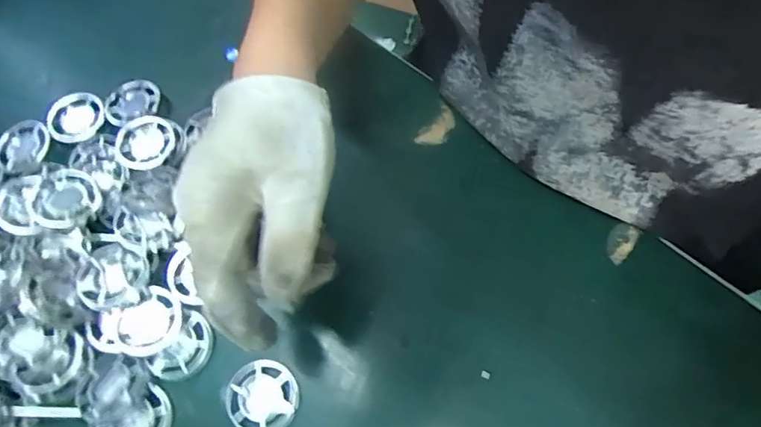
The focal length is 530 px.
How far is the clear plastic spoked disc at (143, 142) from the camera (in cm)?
37.1
